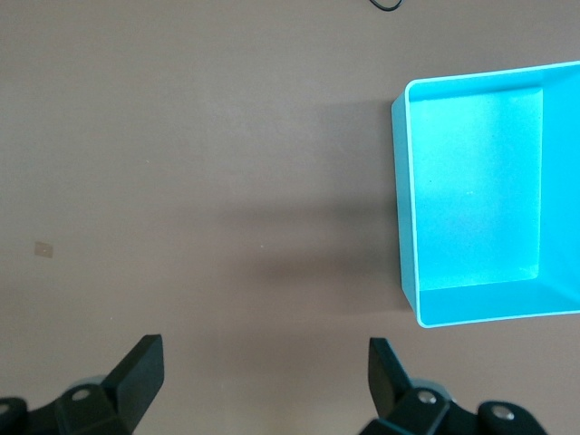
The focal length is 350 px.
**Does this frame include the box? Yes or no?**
Yes

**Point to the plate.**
The camera can't see the plate from here.

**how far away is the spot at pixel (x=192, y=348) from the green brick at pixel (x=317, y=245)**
This image doesn't seem to have a green brick in it.

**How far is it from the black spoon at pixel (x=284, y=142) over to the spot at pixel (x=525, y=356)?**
No black spoon in view, so I can't say.

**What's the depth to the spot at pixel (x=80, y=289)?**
Approx. 0.574m

